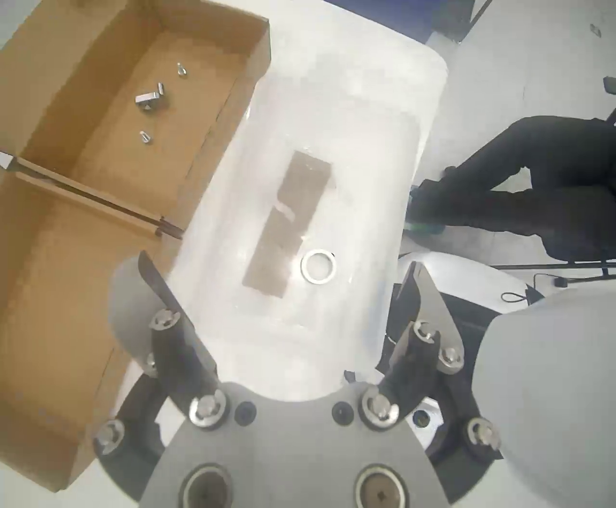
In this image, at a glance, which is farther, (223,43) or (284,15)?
(284,15)

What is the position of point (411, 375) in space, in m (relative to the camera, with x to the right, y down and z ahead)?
(0.035, 0.038, 0.066)

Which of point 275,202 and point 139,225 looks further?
point 275,202

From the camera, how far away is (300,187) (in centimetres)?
35.6

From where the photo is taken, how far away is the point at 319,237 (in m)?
0.344

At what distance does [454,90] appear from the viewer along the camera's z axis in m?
1.242

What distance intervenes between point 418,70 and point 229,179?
400mm

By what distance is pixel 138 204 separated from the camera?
0.327m

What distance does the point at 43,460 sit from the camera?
0.249 metres

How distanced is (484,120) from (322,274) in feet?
5.116

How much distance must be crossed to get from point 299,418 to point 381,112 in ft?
1.507

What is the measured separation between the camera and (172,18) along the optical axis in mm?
356

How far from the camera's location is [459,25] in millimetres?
1239

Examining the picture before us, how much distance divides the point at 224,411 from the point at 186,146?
0.386 m

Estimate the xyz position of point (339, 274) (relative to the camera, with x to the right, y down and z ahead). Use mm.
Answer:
(67, 35, 334)

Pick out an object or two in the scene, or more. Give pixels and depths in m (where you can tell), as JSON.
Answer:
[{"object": "white ring", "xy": [304, 265]}, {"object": "clear plastic tray", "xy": [385, 143]}, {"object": "brown card strip", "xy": [293, 222], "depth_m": 0.347}]

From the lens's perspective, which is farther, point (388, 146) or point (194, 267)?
point (388, 146)

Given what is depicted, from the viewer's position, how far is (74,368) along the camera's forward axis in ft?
0.939
